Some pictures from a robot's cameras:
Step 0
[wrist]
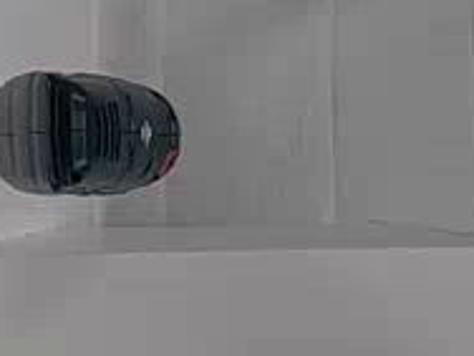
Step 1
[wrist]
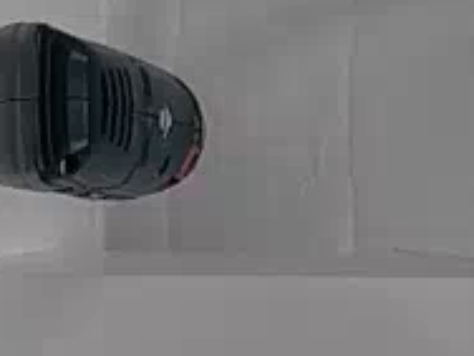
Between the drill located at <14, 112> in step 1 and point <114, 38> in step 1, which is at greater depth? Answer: point <114, 38> in step 1
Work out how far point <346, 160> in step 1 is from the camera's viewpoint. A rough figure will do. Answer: 92 centimeters
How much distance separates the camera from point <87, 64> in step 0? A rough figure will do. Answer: 86 centimeters
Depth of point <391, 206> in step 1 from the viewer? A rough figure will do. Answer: 92 centimeters
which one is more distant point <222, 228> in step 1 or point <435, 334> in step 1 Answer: point <222, 228> in step 1
